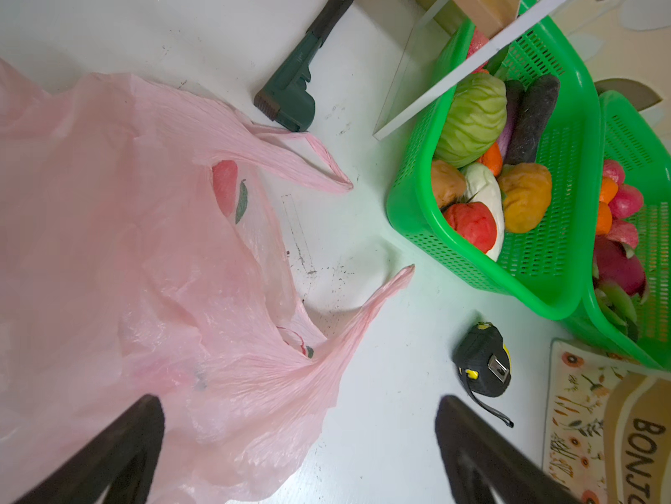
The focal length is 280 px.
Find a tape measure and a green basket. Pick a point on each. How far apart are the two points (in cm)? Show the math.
Tape measure: pixel (482, 358), depth ≈ 34.1 cm
Green basket: pixel (633, 145), depth ≈ 50.7 cm
Gap in the image plane ≈ 48.5 cm
Depth gap = 50.7 - 34.1 = 16.6 cm
Straight-line distance = sqrt(gap in the image plane^2 + depth gap^2) = sqrt(48.5^2 + 16.6^2) = 51.3 cm
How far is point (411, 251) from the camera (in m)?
0.363
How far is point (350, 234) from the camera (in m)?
0.330
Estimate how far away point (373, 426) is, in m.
0.310
